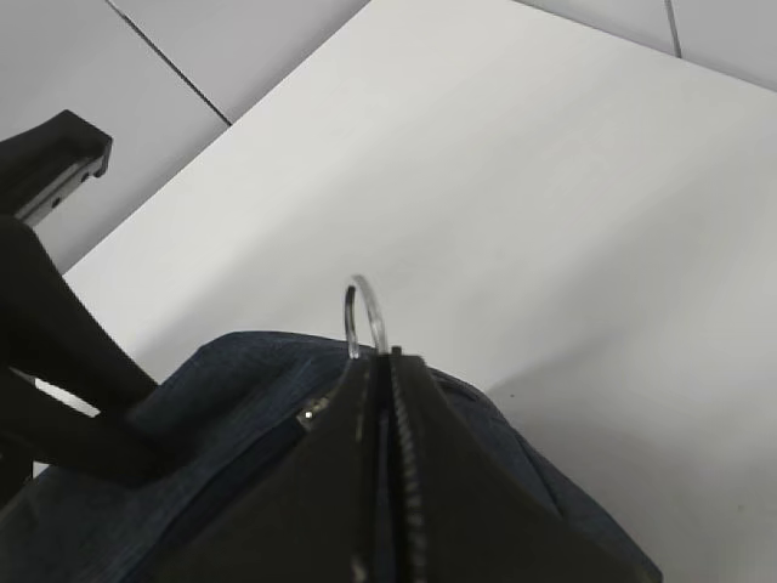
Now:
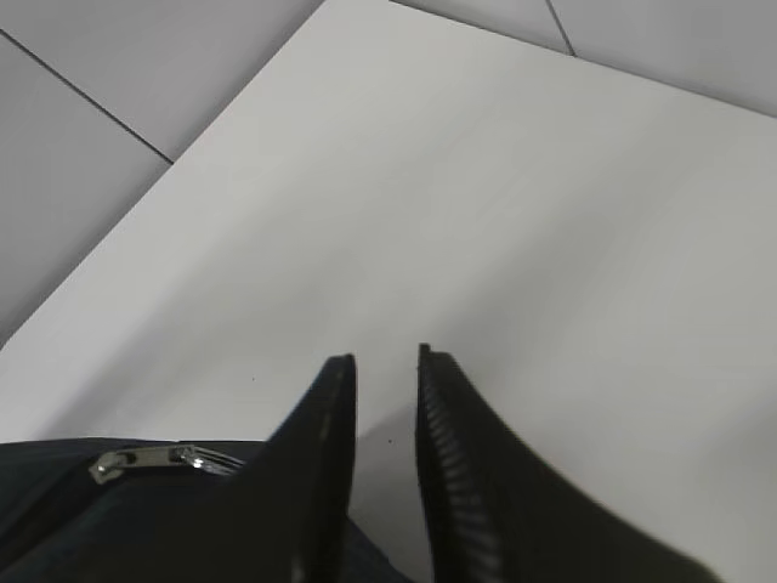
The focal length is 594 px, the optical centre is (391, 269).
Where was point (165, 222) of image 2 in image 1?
[230, 183]
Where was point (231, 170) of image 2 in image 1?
[301, 138]
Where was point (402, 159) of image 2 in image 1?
[498, 141]
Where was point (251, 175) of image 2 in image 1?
[327, 144]
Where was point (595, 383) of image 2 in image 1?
[721, 354]
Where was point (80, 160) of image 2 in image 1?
[144, 115]
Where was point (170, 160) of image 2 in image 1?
[229, 122]
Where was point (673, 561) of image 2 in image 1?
on the gripper
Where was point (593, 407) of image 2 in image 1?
[720, 375]
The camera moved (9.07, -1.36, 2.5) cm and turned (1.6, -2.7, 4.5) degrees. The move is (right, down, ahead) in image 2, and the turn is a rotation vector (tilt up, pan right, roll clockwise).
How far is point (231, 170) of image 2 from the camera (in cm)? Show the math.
Match in image 1: (301, 138)
Lens distortion: small
With the camera's turn undone = (301, 138) rotated by (-1.6, 2.7, -4.5) degrees = (321, 162)
Shift in x = 321 - 231 = 90 px
Pixels from centre = 321 - 391 = -70 px
Depth = (focal length * move right - pixels from centre * move ahead) / shift = (594 * 9.07 - (-70) * 2.5) / 90 = (5387.58 - (-175)) / 90 = 5562.58 / 90 = 61.8 cm
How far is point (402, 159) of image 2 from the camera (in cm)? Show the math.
Match in image 1: (498, 141)
Lens distortion: small
With the camera's turn undone = (498, 141) rotated by (-1.6, 2.7, -4.5) degrees = (517, 148)
Shift in x = 517 - 402 = 115 px
Pixels from centre = 517 - 391 = 126 px
Depth = (focal length * move right - pixels from centre * move ahead) / shift = (594 * 9.07 - 126 * 2.5) / 115 = (5387.58 - 315) / 115 = 5072.58 / 115 = 44.1 cm
